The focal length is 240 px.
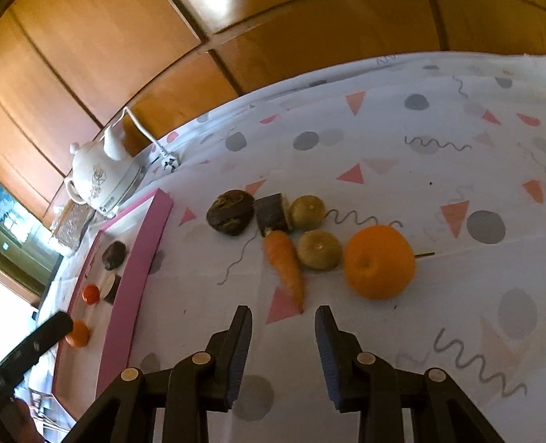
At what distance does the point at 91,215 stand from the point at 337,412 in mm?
808

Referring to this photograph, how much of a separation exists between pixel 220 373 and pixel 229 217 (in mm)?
148

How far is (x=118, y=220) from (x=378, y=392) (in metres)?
0.406

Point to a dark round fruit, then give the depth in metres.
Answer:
(230, 212), 0.206 metres

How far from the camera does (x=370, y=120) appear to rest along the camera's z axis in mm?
236

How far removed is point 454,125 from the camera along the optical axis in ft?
0.587

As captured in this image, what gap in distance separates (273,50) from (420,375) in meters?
0.451

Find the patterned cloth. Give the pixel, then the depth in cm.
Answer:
[484, 209], 12.2 cm

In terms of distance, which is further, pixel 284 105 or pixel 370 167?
pixel 284 105

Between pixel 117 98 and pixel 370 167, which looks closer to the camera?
pixel 370 167

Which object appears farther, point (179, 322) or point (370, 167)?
point (370, 167)

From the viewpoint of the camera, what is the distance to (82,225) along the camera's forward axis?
1.876 feet

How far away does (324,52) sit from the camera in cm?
32.7

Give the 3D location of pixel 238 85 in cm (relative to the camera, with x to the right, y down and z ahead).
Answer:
(-6.6, -25.9, 40.4)

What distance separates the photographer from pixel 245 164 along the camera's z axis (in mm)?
284

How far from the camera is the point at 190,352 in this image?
6.05 inches

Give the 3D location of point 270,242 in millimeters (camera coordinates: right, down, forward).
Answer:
(-2, 14, 165)

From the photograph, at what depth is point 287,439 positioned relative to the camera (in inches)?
3.55

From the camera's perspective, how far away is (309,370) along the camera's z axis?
0.376 feet

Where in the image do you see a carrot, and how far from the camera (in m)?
[286,268], 0.153 m
